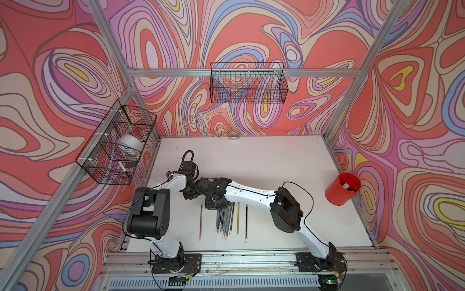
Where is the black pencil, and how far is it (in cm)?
(246, 209), 89.6 cm
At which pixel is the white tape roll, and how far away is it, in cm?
(129, 140), 75.9 cm
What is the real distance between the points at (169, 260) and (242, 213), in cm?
37.9
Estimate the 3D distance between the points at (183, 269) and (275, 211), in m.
0.501
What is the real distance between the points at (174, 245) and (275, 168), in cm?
67.6
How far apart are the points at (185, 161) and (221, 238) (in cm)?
39.1
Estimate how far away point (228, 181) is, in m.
0.656
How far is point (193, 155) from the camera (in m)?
0.886
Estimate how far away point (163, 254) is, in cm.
60.6
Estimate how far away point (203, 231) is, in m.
0.837
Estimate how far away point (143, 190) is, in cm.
49.8
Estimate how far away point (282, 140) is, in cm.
121.4
